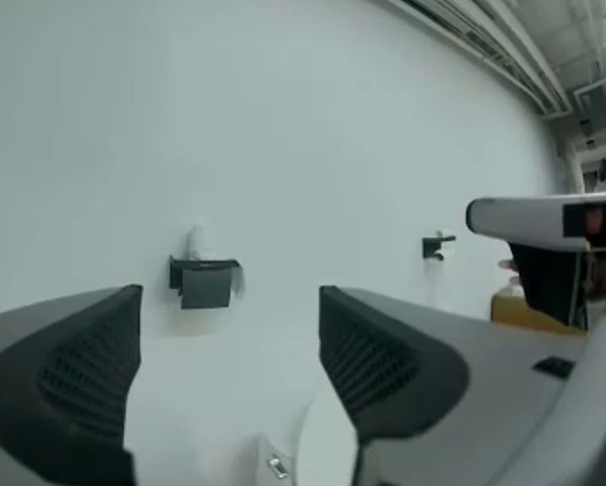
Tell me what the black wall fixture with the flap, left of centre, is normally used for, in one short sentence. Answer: It is normally used to hold a roll of toilet paper.
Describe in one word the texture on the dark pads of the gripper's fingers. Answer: Ridged
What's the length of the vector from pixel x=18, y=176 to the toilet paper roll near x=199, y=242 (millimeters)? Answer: Roughly 518 millimetres.
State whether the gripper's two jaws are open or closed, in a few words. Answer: They are open.
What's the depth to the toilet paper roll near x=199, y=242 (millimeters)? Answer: Roughly 676 millimetres.
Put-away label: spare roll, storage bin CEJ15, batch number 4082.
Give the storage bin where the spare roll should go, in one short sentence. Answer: The spare roll should go in storage bin CEJ15.
